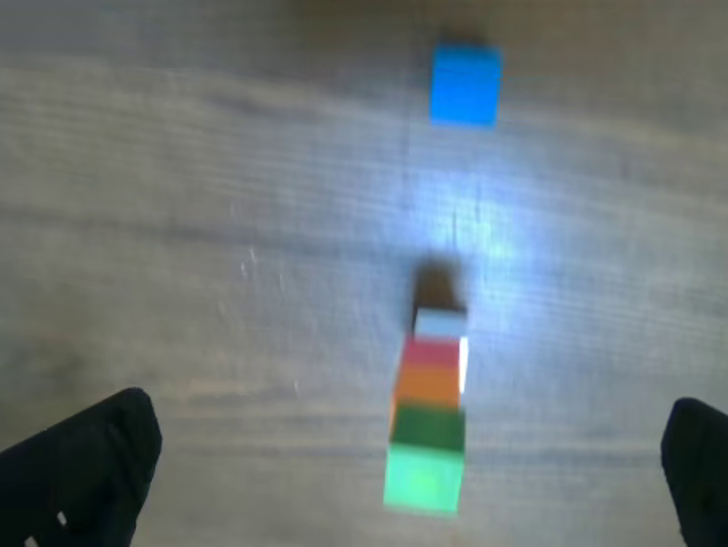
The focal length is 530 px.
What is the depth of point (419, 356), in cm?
22.7
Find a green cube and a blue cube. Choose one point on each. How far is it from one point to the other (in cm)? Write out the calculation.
Green cube: at (426, 468), depth ≈ 18.4 cm
Blue cube: at (468, 63), depth ≈ 20.2 cm
Difference in the image plane ≈ 14.8 cm
Depth difference = 20.2 - 18.4 = 1.8 cm
Total distance = √(difference in the image plane² + depth difference²) = √(14.8² + 1.8²) = 14.9 cm
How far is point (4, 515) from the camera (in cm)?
6.4
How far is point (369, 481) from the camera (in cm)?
31.5
